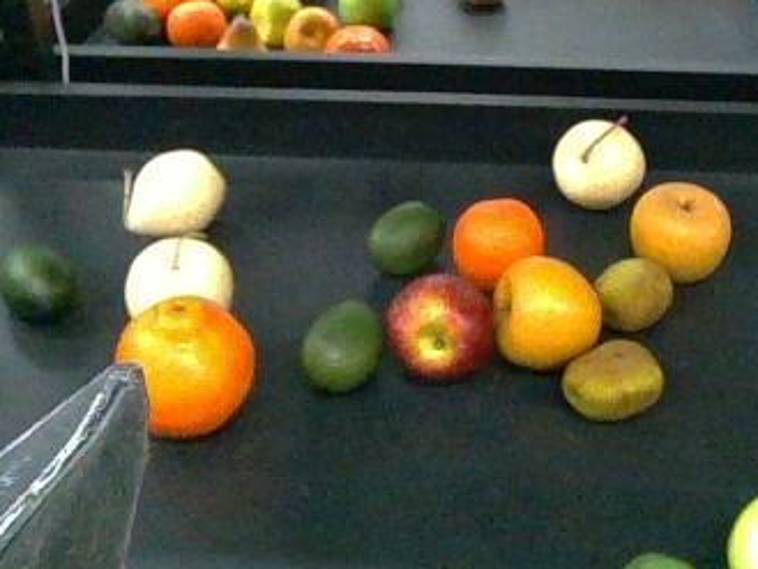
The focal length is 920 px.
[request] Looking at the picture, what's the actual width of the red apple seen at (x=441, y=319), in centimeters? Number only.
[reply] 7.9
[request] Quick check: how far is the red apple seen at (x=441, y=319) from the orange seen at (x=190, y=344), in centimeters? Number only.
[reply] 18.4
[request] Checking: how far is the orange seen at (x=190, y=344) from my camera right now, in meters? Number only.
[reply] 0.624
